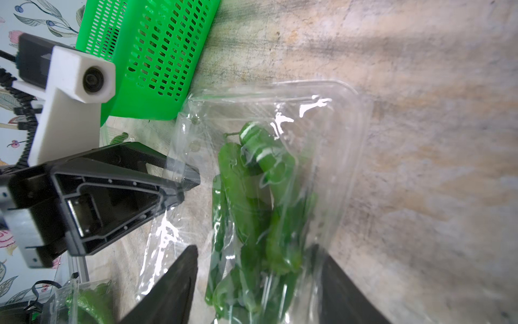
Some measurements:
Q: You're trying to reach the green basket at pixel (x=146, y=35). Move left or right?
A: Left for the green basket at pixel (x=146, y=35).
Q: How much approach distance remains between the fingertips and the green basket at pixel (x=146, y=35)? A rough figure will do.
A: Roughly 15 cm ahead of the tips.
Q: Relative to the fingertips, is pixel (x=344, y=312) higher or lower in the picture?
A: Pixel (x=344, y=312) is lower in the picture.
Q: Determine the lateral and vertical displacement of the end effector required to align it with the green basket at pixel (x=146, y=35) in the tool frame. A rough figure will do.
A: You'd move 11 cm to the left and 11 cm up.
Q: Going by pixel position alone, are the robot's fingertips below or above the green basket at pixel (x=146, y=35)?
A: In the picture, the robot's fingertips are below the green basket at pixel (x=146, y=35).
